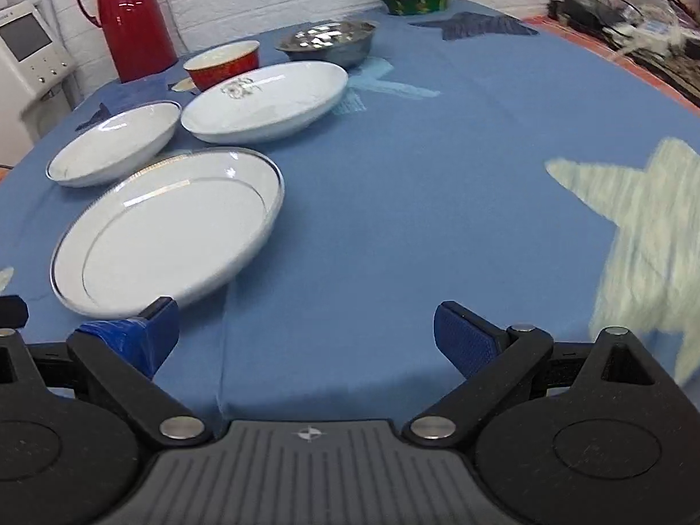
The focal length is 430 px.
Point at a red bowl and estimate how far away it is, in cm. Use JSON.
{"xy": [220, 66], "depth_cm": 51.2}
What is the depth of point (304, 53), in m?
0.511
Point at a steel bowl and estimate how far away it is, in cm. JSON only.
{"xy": [345, 50], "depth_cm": 50.9}
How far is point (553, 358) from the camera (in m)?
0.078
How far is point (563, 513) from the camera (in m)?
0.034
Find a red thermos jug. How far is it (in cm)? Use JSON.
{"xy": [131, 22], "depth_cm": 78.2}
